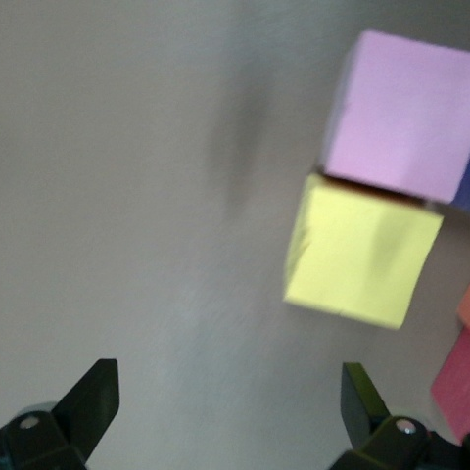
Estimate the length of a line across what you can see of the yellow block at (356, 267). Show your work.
Physical size: about 6.5 cm
Edges: (343, 316), (377, 191)
Apparent size = sqrt((377 - 343)^2 + (316 - 191)^2) = 130 px
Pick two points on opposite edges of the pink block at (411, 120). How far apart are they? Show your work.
Physical size: about 6.3 cm
Edges: (394, 190), (430, 44)
Apparent size = sqrt((430 - 394)^2 + (190 - 44)^2) = 150 px
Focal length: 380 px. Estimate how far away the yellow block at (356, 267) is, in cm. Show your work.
Depth = focal length * physical size / apparent size = 380 * 6.5 / 130 = 19.0 cm
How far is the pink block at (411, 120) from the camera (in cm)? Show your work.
Depth = focal length * physical size / apparent size = 380 * 6.3 / 150 = 16.0 cm
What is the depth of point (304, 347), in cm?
26.6
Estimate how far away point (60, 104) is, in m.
0.237
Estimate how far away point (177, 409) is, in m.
0.293
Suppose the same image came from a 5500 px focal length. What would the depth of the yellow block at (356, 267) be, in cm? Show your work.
Depth = focal length * physical size / apparent size = 5500 * 6.5 / 130 = 275.0 cm
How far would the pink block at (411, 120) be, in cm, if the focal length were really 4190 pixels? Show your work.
Depth = focal length * physical size / apparent size = 4190 * 6.3 / 150 = 176.0 cm
